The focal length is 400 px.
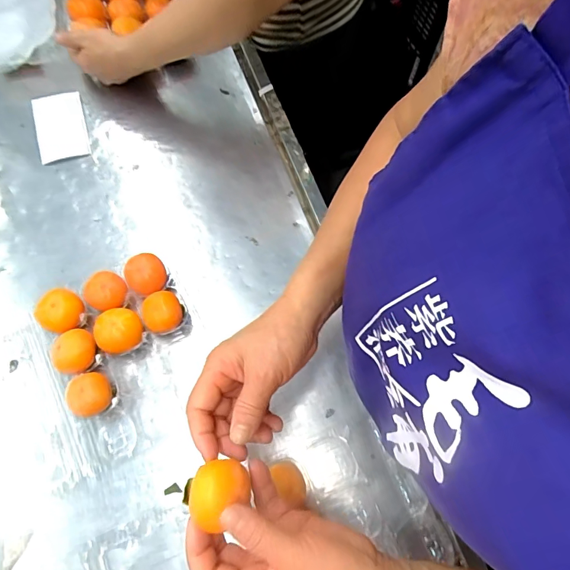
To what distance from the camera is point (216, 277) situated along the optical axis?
51.2 cm

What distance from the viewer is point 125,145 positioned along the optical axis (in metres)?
0.601

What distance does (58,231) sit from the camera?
0.541 m

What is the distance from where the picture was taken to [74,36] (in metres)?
0.574

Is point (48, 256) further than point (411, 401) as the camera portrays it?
Yes

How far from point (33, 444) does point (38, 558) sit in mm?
115

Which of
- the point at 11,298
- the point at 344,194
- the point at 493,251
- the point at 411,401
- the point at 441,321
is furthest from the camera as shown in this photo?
the point at 11,298

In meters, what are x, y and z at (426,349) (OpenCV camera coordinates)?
(0.081, 0.038, 0.223)

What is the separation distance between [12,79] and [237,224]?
1.331 ft

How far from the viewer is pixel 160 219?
54.4 cm

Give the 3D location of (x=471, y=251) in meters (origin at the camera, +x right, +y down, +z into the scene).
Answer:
(0.091, -0.015, 0.193)

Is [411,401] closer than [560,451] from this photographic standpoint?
No

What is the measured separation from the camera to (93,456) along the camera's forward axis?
0.418m

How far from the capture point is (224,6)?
45.7cm

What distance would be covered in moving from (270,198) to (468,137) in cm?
38.0

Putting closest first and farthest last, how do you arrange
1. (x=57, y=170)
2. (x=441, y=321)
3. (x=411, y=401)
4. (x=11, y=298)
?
(x=441, y=321) → (x=411, y=401) → (x=11, y=298) → (x=57, y=170)

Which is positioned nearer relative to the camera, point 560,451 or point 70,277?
point 560,451

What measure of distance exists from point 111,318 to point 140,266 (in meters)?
0.070

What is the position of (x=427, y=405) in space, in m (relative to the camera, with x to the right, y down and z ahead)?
(0.084, 0.072, 0.227)

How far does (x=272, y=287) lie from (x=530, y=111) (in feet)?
1.181

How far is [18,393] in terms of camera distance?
0.454 meters

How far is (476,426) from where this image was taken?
0.201 m

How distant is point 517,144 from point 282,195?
15.75 inches
